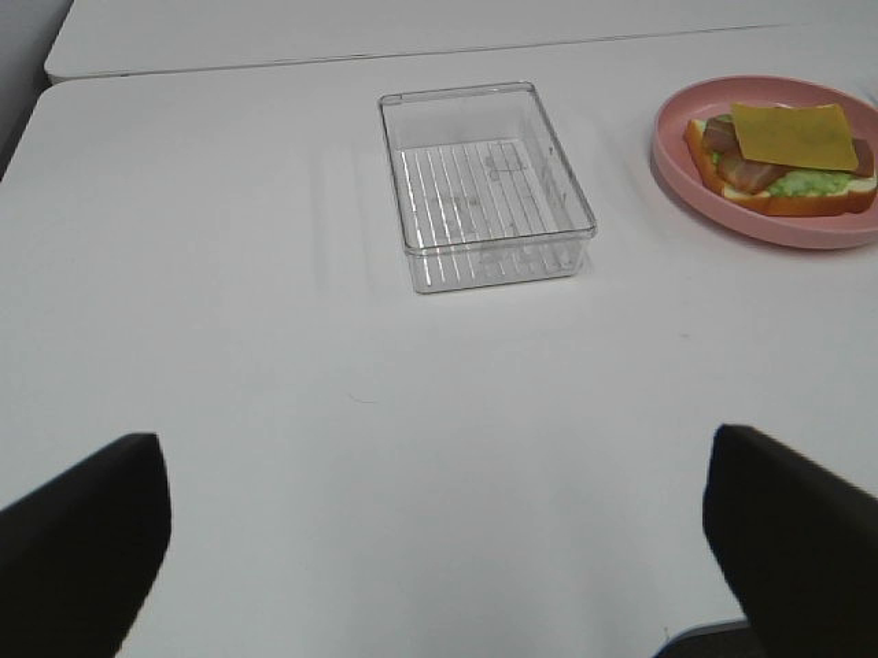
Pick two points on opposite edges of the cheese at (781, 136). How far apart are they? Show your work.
Actual span ≈ 9.1 cm
Edges: (736, 136), (850, 137)
Span in pixels = √((850 − 736)² + (137 − 136)²) = 114 px
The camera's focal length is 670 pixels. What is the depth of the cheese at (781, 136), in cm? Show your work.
Distance = focal length × actual span ÷ span in pixels = 670 × 9.1 ÷ 114 = 53.5 cm
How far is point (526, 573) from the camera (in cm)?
34.9
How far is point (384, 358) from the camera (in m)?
0.44
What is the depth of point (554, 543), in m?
0.36
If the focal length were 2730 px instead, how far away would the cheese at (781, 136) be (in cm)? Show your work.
Distance = focal length × actual span ÷ span in pixels = 2730 × 9.1 ÷ 114 = 217.9 cm
